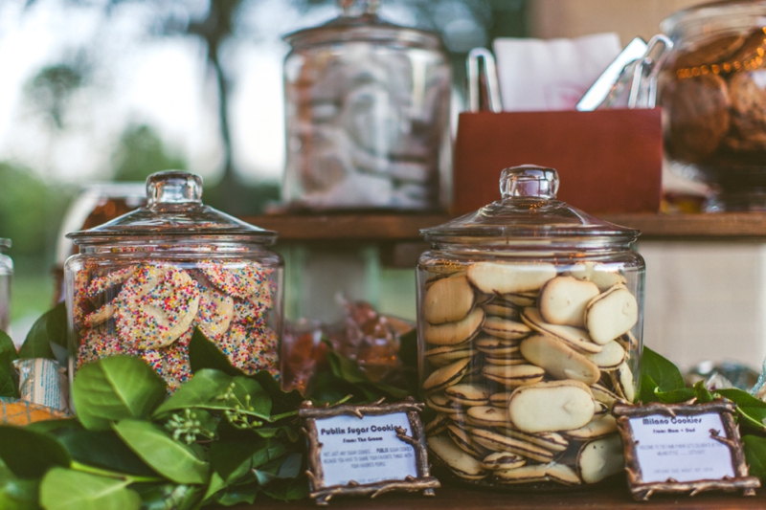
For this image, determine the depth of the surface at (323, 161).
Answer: around 101.7 centimeters
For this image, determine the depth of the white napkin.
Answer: around 100.3 centimeters
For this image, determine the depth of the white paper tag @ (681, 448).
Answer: around 76.3 centimeters
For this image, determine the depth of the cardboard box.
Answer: around 95.5 centimeters
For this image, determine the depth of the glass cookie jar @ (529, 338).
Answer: around 74.2 centimeters
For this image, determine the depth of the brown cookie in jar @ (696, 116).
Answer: around 96.9 centimeters
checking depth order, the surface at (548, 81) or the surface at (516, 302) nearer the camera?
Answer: the surface at (516, 302)
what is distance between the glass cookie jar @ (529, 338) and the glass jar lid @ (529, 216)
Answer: around 9.8 centimeters
